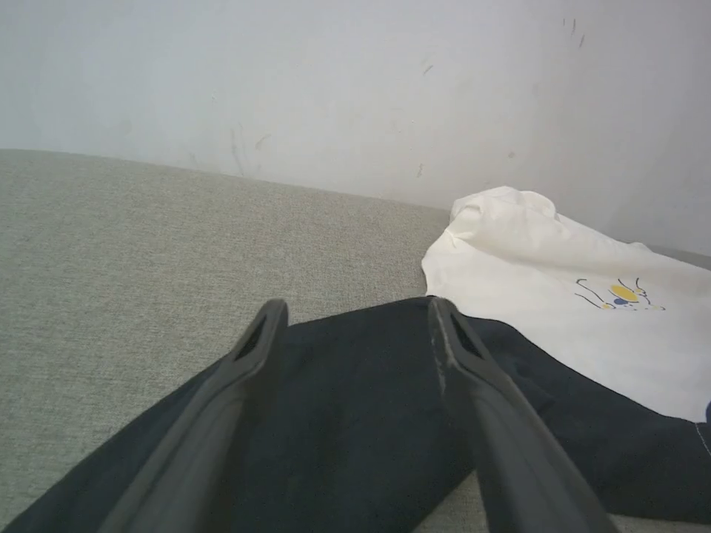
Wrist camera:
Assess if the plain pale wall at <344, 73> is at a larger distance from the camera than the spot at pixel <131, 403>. yep
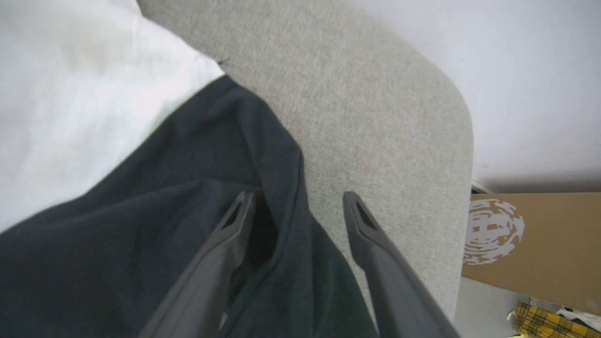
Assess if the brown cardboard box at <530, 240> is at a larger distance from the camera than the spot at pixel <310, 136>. yep
